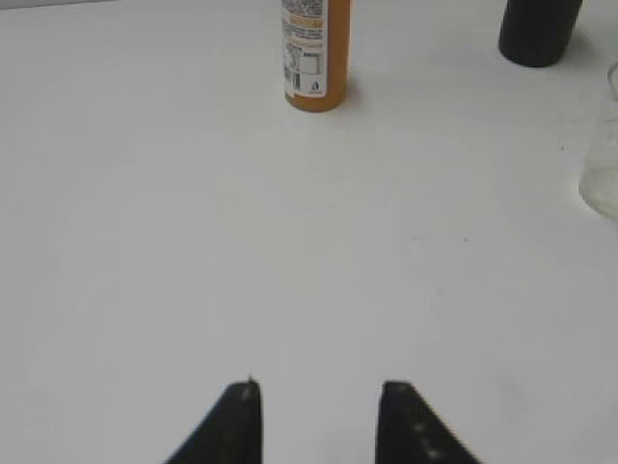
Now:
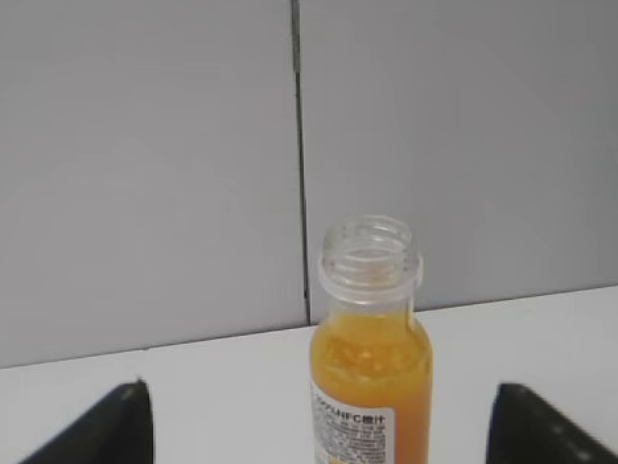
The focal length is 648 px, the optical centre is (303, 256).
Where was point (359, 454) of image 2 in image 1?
[307, 8]
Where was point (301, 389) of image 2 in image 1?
[272, 23]
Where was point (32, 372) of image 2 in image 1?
[74, 8]
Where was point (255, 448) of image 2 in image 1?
[241, 53]
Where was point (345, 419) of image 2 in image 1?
out of view
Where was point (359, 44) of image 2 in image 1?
out of view
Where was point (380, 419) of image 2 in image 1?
out of view
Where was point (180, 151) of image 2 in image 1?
out of view
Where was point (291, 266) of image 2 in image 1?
out of view
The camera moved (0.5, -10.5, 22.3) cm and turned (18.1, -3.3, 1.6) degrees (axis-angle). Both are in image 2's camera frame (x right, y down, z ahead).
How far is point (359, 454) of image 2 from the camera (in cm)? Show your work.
In image 1: (307, 8)
Lens distortion: small
With the camera's turn undone = (307, 8) rotated by (-18.1, 3.3, -1.6) degrees = (339, 223)
Shift in y = 223 - 454 = -231 px
Pixels from centre = 223 - 256 = -33 px
Depth = (focal length * move down - pixels from centre * move ahead) / shift = (648 * (-10.5) - (-33) * 22.3) / (-231) = (-6804 - (-735.9)) / (-231) = -6068.1 / (-231) = 26.3 cm
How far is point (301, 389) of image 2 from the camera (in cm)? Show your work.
In image 1: (272, 23)
Lens distortion: small
With the camera's turn undone = (272, 23) rotated by (-18.1, 3.3, -1.6) degrees = (307, 238)
Shift in y = 238 - 389 = -151 px
Pixels from centre = 238 - 256 = -18 px
Depth = (focal length * move down - pixels from centre * move ahead) / shift = (648 * (-10.5) - (-18) * 22.3) / (-151) = (-6804 - (-401.4)) / (-151) = -6402.6 / (-151) = 42.4 cm
